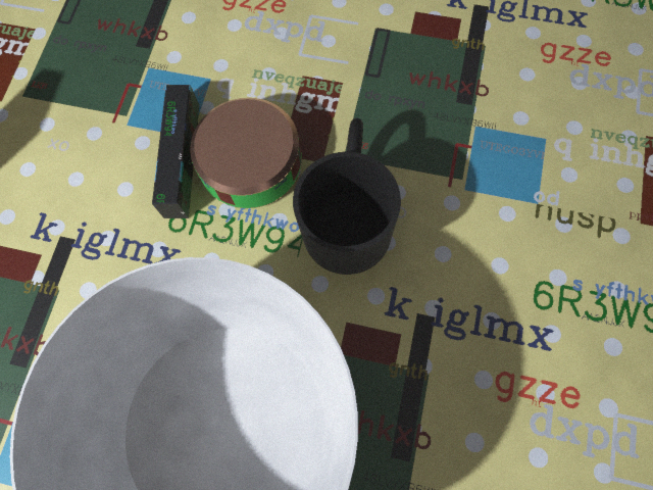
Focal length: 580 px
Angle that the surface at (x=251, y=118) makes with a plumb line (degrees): 90
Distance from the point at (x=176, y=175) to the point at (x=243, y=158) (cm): 5.3
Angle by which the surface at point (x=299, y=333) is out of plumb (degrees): 18
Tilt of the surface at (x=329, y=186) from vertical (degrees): 2
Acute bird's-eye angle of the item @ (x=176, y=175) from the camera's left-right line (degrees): 89
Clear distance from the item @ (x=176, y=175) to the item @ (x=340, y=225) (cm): 9.2
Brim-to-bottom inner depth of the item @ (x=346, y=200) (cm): 5.9
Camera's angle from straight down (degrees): 19
